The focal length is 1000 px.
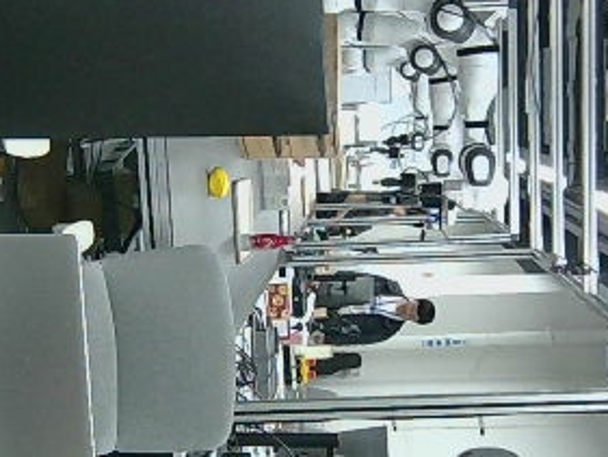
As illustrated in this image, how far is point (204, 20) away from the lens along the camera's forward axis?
0.695m

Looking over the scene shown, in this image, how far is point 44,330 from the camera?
0.787 metres

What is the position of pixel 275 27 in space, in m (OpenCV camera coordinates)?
(-0.019, -0.137, 0.698)

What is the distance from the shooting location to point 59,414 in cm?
80.2

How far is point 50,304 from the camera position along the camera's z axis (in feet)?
2.561

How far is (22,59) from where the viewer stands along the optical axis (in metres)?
0.722

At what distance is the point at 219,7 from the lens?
0.688 meters

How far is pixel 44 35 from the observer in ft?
2.318

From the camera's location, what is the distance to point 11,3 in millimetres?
690

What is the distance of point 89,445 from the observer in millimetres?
810
